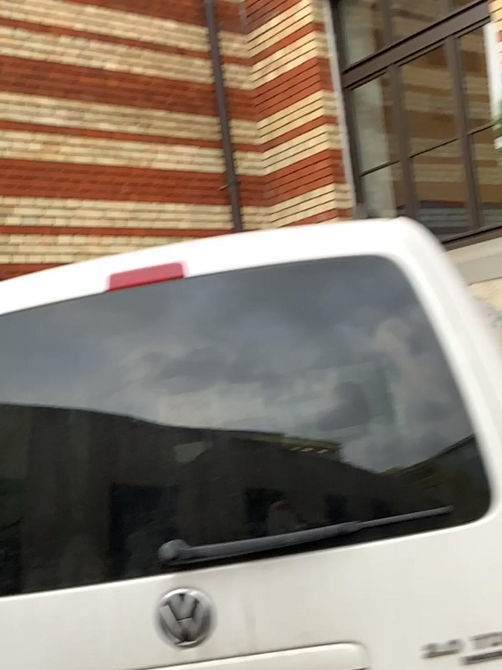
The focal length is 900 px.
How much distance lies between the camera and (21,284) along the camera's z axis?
1978 mm

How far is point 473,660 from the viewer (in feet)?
5.50

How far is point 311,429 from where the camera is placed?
1.77 m

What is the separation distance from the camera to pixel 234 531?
171 cm

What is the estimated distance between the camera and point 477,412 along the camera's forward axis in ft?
5.82

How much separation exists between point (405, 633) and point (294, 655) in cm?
21

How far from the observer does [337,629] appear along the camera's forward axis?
167 cm

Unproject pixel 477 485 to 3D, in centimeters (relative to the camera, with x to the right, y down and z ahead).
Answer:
(44, 29, 174)

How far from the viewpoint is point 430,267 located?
1894 mm

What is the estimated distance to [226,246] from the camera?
193 centimetres

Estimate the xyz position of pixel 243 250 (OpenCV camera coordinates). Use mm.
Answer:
(-16, -178, 1917)

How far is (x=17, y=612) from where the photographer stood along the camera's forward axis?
1.74m

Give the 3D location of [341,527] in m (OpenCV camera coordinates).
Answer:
(0.17, 0.36, 1.70)
